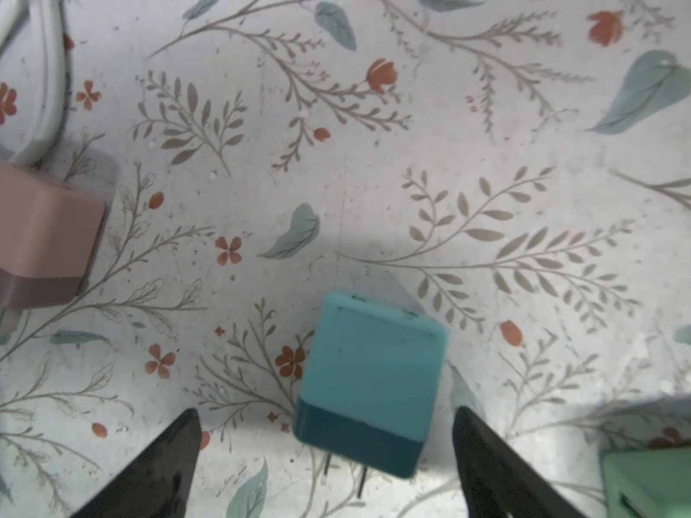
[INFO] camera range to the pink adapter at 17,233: 0.10 m.
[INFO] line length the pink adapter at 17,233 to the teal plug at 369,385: 0.13 m.
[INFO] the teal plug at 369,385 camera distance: 0.09 m.
